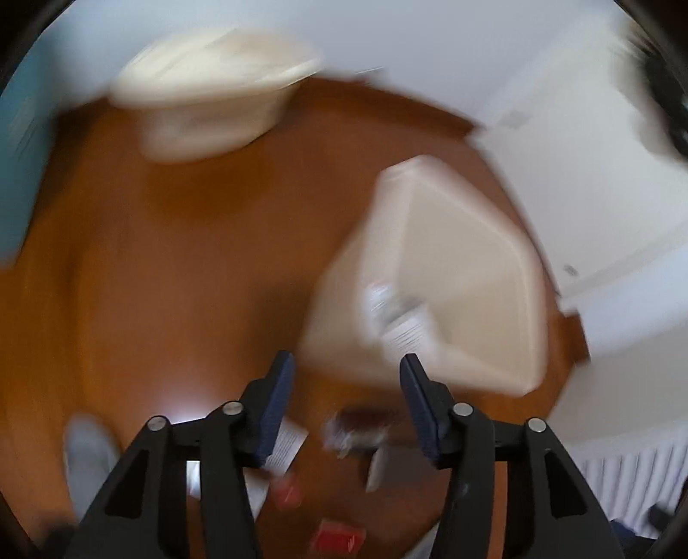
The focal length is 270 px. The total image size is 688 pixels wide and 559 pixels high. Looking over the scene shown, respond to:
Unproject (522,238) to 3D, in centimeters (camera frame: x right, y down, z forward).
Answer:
(71.7, -20.6, 86.1)

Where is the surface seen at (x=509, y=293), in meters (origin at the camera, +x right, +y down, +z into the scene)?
(0.221, 0.003, 0.299)

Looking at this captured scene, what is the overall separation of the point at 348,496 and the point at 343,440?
108 millimetres

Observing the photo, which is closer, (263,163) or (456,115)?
(263,163)

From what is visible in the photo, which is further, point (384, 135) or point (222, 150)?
point (384, 135)

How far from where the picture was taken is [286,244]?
435mm

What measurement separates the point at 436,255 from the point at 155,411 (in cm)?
45.5

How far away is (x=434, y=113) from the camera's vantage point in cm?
86.9

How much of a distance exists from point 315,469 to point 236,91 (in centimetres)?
60.9

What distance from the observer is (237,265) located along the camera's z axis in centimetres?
38.8

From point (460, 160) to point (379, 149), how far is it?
1.391 ft

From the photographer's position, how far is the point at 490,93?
0.780m

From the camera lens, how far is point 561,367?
734 mm

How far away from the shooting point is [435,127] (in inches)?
34.69

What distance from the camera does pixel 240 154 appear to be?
45.6 centimetres

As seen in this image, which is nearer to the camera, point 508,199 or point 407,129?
point 407,129

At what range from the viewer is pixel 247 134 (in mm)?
467

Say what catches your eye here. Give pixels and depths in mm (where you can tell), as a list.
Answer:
- white printed wrapper (398, 316)
- cream trash bin (469, 275): 364 mm
